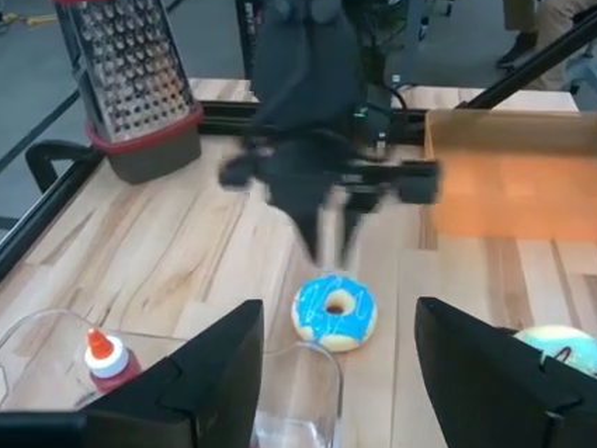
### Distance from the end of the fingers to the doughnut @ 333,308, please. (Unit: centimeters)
~35.6cm

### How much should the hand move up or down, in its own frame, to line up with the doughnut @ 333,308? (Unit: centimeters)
down by 17.0cm

